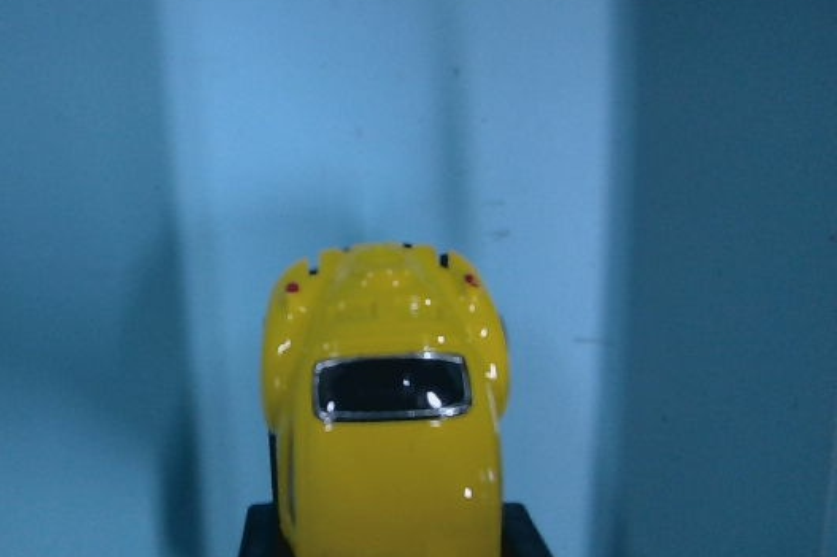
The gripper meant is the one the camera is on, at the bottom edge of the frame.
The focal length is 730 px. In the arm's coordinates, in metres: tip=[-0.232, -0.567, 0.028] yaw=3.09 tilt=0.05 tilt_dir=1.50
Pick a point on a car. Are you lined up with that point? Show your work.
Car: at (383, 351)
Spot straight below the gripper: (388, 551)
Error right in the image ≈ -0.003 m
Error up in the image ≈ 0.051 m
Image right, in the arm's axes = (cos(yaw), sin(yaw)) = (cos(3.09), sin(3.09)) = (-0.999, 0.052)
Image up, in the arm's axes = (-sin(yaw), cos(yaw)) = (-0.052, -0.999)
Move = error right × image right + error up × image up = -0.003 × (-0.999, 0.052) + 0.051 × (-0.052, -0.999) = (0.000, -0.051) m
Goal = tip + move = (-0.232, -0.567) + (0.000, -0.051) = (-0.232, -0.618) m
Length of the move = √(0.000² + (-0.051)²) = 0.051 m
Lined up (within 0.02 m)? 0.051 ≥ 0.02, so no
